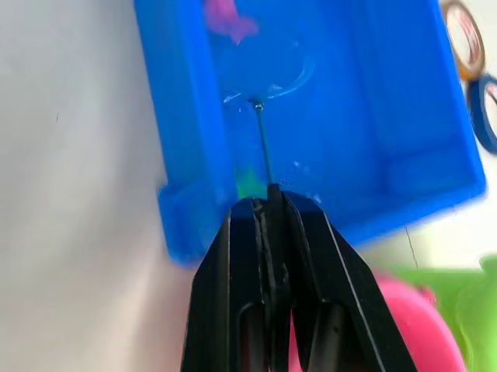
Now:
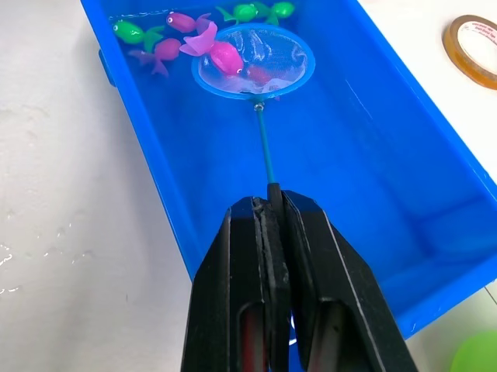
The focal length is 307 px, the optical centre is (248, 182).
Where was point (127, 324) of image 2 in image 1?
[58, 168]
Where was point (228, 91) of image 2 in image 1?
out of view
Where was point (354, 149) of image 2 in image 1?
[346, 70]
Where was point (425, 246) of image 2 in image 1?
[383, 180]
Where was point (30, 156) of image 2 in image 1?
out of view
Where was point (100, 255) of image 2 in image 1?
[34, 72]
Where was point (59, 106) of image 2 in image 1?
out of view
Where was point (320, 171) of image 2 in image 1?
[311, 77]
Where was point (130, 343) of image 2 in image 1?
[58, 191]
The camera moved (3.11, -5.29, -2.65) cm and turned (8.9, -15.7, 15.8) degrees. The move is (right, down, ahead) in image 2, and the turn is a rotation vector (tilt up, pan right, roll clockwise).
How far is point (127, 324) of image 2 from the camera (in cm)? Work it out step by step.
In image 1: (58, 168)
Lens distortion: small
With the camera's turn undone = (58, 168) rotated by (-8.9, 15.7, -15.8) degrees = (166, 251)
Shift in y = 251 − 324 = -73 px
Pixels from centre = 251 − 182 = 69 px
Depth = (focal length × move down − pixels from centre × move ahead) ÷ shift = (307 × (-5.29) − 69 × (-2.65)) ÷ (-73) = (-1624.03 − (-182.85)) ÷ (-73) = -1441.18 ÷ (-73) = 19.7 cm
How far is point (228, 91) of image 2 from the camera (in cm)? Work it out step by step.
In image 1: out of view, so can't triangulate
Depth by eye ≈ 17.7 cm
